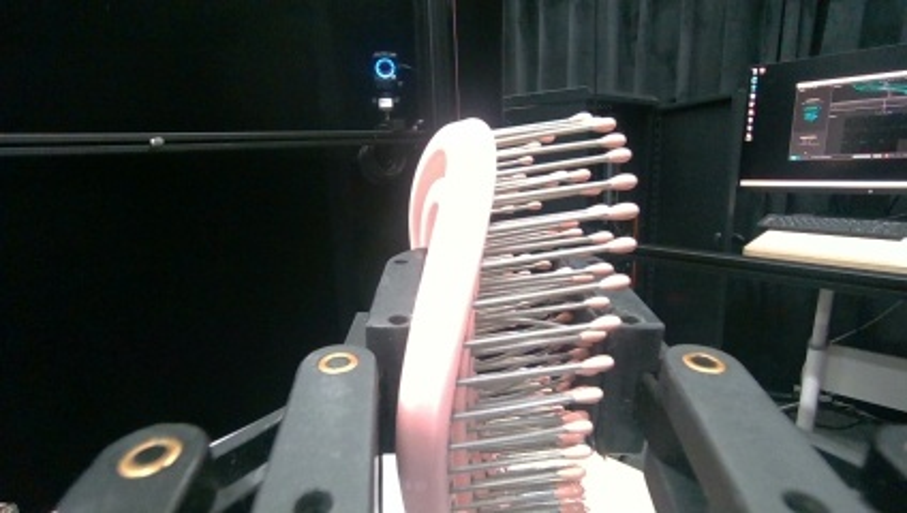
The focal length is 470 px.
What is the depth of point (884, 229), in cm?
110.8
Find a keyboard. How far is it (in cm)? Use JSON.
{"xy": [846, 227], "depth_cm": 115.0}
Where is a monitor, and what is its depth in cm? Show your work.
Position in the image: (826, 101)
Edges: (823, 56), (823, 189)
Size in the image = 189 - 56 = 133 px
Physical size ≈ 34.5 cm
Distance = focal length * physical size / size in the image = 470 * 34.5 / 133 = 121.9 cm
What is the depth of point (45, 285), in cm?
91.3
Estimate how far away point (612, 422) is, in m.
0.08
